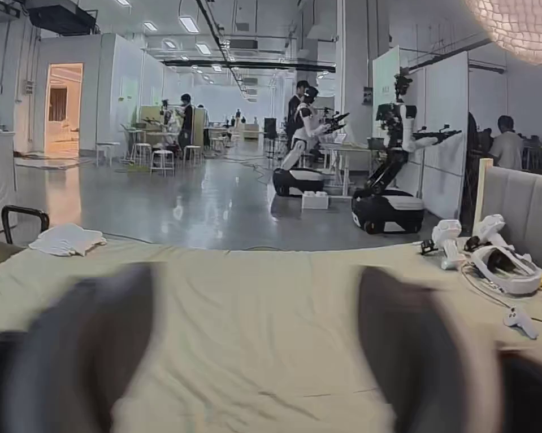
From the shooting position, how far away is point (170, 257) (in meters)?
1.193

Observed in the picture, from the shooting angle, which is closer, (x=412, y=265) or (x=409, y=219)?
(x=412, y=265)

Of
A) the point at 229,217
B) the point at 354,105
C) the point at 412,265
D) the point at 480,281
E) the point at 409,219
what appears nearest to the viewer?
the point at 480,281

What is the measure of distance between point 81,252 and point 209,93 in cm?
692.1

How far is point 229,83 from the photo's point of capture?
7162 millimetres

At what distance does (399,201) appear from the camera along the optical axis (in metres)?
2.944

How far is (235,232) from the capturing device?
306.9 centimetres

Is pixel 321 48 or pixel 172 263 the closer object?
pixel 172 263

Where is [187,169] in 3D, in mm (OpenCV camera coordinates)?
(-1655, -892, 6155)

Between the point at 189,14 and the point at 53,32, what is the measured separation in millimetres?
3383

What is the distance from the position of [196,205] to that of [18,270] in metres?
3.103

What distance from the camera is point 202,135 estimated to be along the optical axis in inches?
277.42

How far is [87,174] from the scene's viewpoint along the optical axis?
499.7 centimetres

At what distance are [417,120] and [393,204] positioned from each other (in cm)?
151.0

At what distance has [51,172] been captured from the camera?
4891 millimetres

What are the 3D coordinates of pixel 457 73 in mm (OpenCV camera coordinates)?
(1910, -1318, 2641)

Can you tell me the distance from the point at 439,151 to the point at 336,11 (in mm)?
5007

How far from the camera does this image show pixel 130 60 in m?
6.387

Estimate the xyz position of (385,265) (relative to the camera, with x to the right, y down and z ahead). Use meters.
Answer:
(0.439, 0.205, 1.204)

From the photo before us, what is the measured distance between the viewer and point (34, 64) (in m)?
5.553

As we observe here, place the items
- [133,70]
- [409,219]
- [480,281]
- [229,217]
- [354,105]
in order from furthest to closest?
1. [133,70]
2. [354,105]
3. [229,217]
4. [409,219]
5. [480,281]

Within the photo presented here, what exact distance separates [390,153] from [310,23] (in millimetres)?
5603
